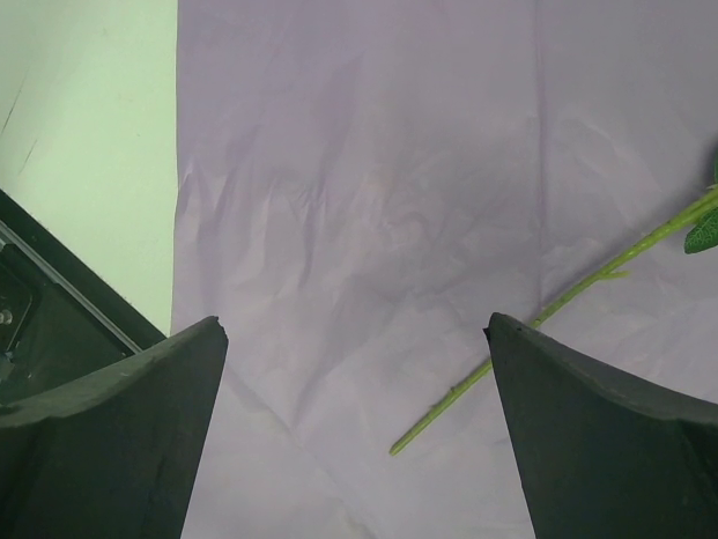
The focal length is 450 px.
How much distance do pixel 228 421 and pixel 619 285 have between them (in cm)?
28.0

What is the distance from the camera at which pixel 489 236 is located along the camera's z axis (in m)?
0.279

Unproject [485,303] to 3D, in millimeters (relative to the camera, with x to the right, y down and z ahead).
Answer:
(79, 21, 281)

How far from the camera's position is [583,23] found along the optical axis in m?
0.260

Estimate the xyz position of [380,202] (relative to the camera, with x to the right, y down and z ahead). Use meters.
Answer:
(0.015, -0.044, 0.300)

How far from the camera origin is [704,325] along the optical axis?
0.245 metres

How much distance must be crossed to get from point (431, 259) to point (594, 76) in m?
0.142

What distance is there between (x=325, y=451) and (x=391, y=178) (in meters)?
0.194

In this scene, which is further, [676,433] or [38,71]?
[38,71]

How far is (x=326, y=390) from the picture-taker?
0.315 meters

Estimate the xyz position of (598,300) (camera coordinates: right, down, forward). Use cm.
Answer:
(14.0, 1.8, 26.1)

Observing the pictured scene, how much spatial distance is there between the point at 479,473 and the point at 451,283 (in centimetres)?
12.2

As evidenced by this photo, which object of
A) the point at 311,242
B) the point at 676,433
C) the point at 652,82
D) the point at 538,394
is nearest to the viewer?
the point at 676,433

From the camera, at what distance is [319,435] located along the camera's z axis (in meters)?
0.317

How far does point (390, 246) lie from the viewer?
29.9 cm

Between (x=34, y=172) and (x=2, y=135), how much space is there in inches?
2.11

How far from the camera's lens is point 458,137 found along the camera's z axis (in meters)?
0.283

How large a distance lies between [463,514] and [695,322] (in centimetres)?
18.0

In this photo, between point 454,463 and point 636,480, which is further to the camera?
point 454,463

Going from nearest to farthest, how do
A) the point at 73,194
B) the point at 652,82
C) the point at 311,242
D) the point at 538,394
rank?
the point at 538,394 < the point at 652,82 < the point at 311,242 < the point at 73,194

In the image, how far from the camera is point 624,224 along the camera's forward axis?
25.6 cm

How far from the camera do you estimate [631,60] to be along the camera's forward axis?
25.3 cm

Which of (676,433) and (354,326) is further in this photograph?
(354,326)
